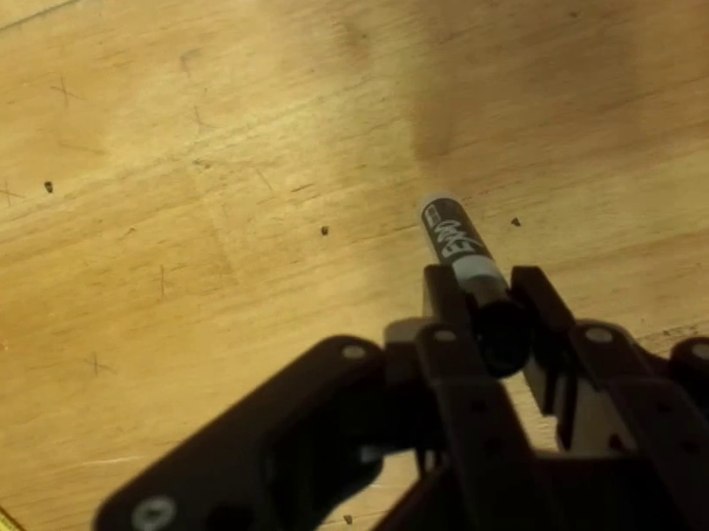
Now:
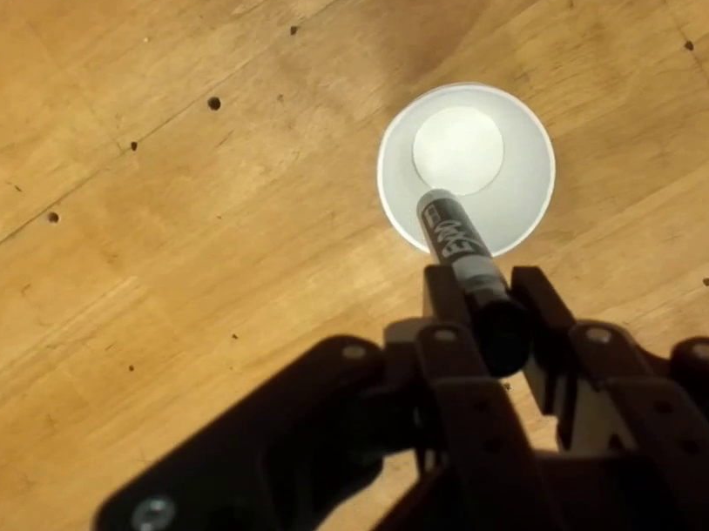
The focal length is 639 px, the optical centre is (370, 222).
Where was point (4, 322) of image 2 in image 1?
[135, 104]
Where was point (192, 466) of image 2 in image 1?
on the gripper
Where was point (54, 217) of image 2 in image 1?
out of view
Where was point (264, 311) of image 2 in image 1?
[581, 194]
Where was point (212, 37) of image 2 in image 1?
out of view
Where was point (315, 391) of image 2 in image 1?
on the gripper
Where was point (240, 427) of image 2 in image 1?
on the gripper
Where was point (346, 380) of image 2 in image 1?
on the gripper
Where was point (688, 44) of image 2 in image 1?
out of view
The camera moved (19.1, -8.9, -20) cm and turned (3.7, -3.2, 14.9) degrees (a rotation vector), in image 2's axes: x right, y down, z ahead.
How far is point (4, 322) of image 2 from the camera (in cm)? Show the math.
Same point in image 1: (135, 104)
Lens distortion: small
Without the rotation = (135, 104) rotated by (-3.7, 3.2, -14.9) degrees = (159, 206)
Shift in x = 159 − 4 = 155 px
Pixels from centre = 159 − 370 = -211 px
Depth = (focal length × move right − pixels from centre × move ahead) / shift = (639 × 19.1 − (-211) × (-20)) / 155 = (12204.9 − 4220) / 155 = 7984.9 / 155 = 51.5 cm
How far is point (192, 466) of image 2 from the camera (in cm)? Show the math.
Same point in image 1: it moves with the camera, so can't triangulate
Depth ≈ 9.1 cm
